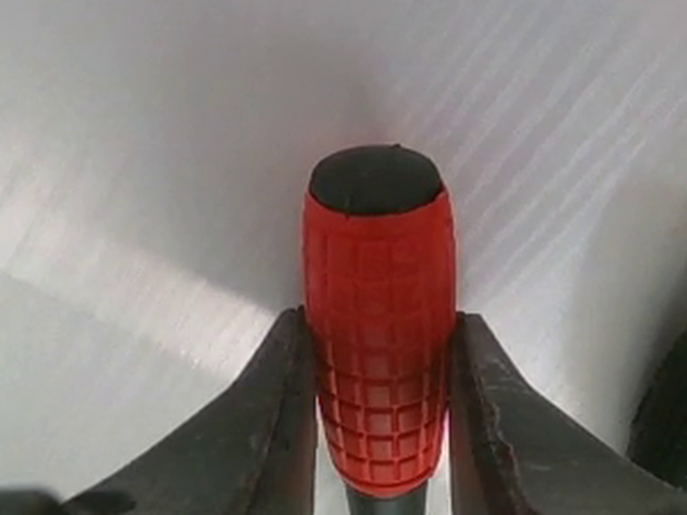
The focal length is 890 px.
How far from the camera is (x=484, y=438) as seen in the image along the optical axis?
93 mm

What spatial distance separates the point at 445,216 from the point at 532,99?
0.028 meters

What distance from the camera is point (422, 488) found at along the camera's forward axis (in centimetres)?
15.4

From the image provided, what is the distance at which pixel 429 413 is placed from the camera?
0.139 metres

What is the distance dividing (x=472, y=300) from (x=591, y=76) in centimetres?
4.4

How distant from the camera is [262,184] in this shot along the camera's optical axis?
5.66 inches

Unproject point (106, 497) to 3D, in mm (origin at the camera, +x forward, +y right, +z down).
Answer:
(78, -20, 20)

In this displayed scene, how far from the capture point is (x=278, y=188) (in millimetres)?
144

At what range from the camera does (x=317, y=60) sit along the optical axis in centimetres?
13.5

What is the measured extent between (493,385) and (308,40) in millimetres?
59

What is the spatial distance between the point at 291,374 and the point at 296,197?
3.9 cm

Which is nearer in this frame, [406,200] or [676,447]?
[406,200]

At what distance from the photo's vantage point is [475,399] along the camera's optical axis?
10.5cm

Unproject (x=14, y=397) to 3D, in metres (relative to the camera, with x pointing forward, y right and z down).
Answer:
(0.161, -0.058, 0.024)

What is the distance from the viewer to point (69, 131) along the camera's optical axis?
13.8 cm

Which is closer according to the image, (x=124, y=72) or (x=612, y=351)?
(x=124, y=72)

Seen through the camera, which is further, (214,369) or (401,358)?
(214,369)

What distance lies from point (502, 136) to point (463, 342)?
0.036 m

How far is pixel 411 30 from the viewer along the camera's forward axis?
13.3cm

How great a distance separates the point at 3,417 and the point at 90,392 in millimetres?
17

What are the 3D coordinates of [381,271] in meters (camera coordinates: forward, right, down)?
(0.122, 0.005, 0.002)
